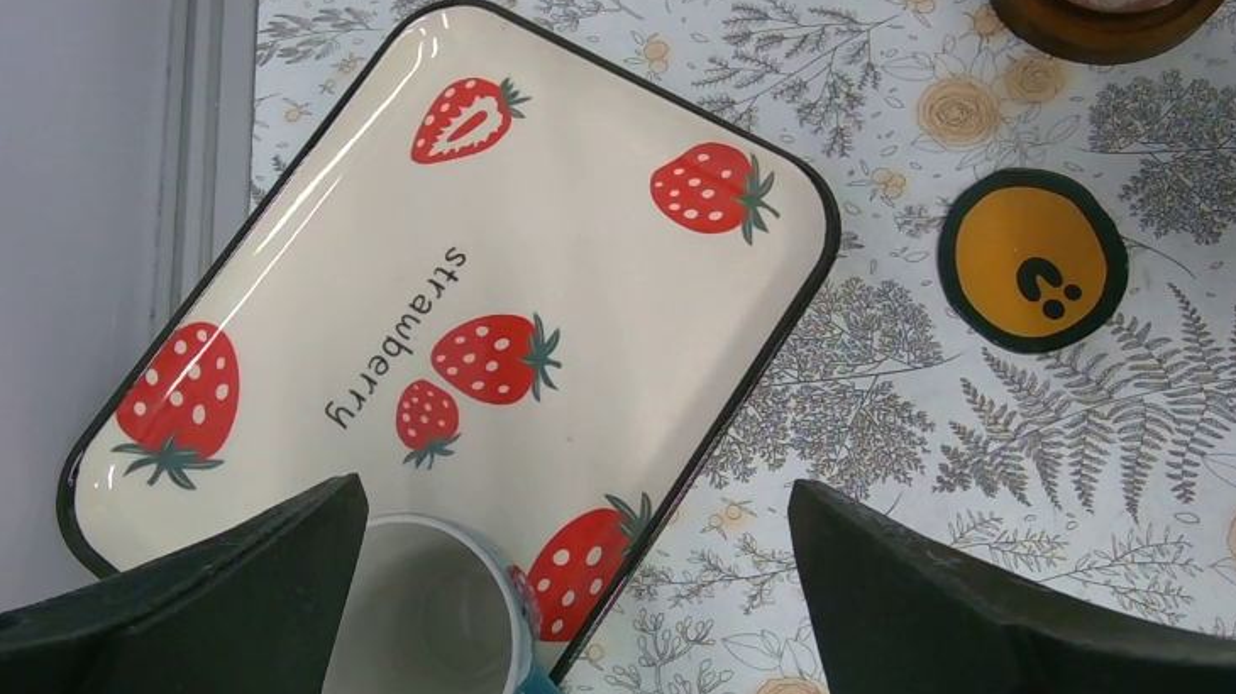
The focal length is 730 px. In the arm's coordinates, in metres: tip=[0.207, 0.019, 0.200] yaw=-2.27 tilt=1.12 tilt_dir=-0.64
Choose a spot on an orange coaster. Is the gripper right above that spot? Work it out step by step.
Orange coaster: at (1031, 256)
Where the gripper would land: (632, 545)
Error right in the picture ≈ 0.189 m
Error up in the picture ≈ 0.131 m
Picture right, in the arm's axes = (cos(yaw), sin(yaw)) = (cos(-2.27), sin(-2.27)) = (-0.644, -0.765)
Picture up, in the arm's axes = (-sin(yaw), cos(yaw)) = (0.765, -0.644)
Move = error right · picture right + error up · picture up = 0.189 · (-0.644, -0.765) + 0.131 · (0.765, -0.644) = (-0.022, -0.229) m
New position = tip + move = (0.207, 0.019) + (-0.022, -0.229) = (0.185, -0.210) m
Length of the move = √((-0.022)² + (-0.229)²) = 0.230 m
Lined up (within 0.02 m)? 0.230 ≥ 0.02, so no
